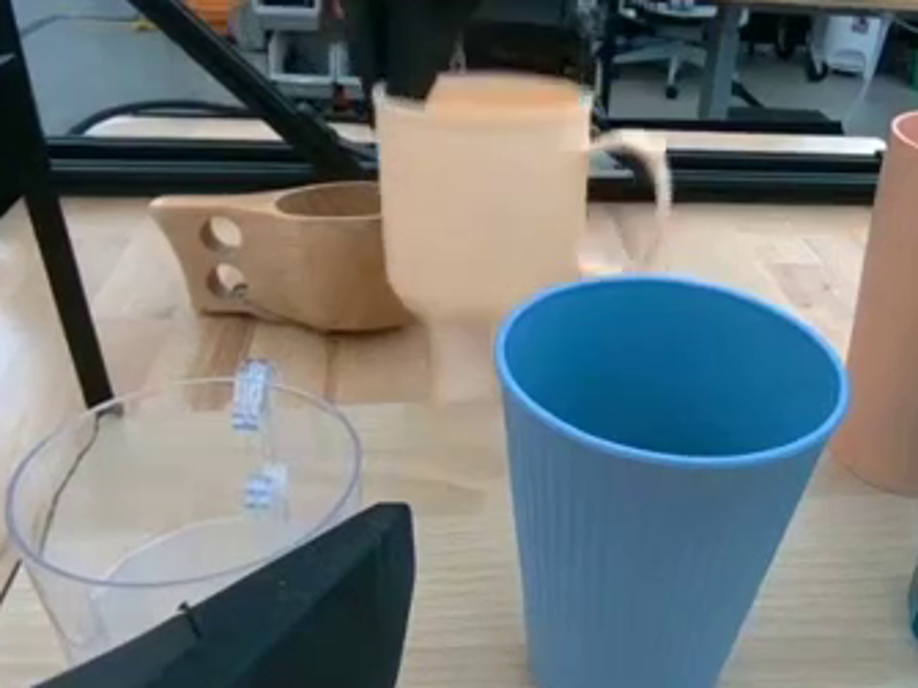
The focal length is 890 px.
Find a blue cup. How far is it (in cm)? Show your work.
Position in the image: (672, 385)
Edge pixels: (532, 669), (713, 285)
Size in pixels = √((713 − 532)² + (669 − 285)²) = 425 px
Actual size ≈ 11.7 cm
Distance from the camera = focal length × actual size / size in pixels = 890 × 11.7 / 425 = 24.5 cm
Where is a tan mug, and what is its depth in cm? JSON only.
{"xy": [483, 149], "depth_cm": 33.7}
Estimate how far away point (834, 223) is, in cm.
69.4
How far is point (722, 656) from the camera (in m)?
0.23
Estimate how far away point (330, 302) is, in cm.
47.2
